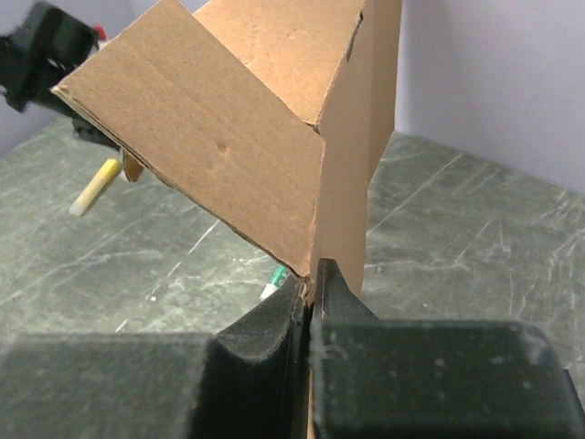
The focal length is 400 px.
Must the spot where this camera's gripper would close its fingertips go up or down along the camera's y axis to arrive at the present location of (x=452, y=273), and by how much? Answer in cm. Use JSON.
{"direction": "down", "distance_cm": 5.3}

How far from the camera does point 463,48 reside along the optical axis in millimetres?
509

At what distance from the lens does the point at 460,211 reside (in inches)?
22.07

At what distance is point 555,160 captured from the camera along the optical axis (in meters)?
0.534

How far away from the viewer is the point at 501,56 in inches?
19.00

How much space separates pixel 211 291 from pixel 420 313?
0.926 ft

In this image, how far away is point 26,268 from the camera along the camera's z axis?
2.135 feet

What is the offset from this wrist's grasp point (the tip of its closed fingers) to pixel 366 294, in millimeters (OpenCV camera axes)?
(87, 80, 366)

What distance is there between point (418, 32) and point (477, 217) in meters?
0.274

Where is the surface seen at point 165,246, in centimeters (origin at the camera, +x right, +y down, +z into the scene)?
(-19.0, 4.1, 62.5)

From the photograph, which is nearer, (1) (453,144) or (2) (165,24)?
(2) (165,24)

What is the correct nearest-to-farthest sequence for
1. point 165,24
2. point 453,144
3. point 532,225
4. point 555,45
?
point 165,24
point 555,45
point 532,225
point 453,144

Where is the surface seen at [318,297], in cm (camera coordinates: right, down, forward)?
(0.7, 2.0, 10.1)

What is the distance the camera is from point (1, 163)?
82.4 centimetres

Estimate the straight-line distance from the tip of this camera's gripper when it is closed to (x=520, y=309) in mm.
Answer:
424

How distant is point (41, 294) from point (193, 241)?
22.9 centimetres

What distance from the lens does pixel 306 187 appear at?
4.32 inches

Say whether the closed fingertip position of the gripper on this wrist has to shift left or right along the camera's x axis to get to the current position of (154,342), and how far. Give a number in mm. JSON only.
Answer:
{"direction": "left", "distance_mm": 22}

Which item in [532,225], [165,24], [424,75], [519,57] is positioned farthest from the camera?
[424,75]

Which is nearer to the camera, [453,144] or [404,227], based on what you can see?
[404,227]

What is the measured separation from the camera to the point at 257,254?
1.920 feet

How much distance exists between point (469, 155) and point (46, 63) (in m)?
0.599

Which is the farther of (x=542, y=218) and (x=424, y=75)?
(x=424, y=75)

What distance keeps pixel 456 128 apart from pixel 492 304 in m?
0.285

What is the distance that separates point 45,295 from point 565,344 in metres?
0.700

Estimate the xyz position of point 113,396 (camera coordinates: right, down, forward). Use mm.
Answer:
(-14, 14, 32)

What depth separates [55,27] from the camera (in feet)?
1.625
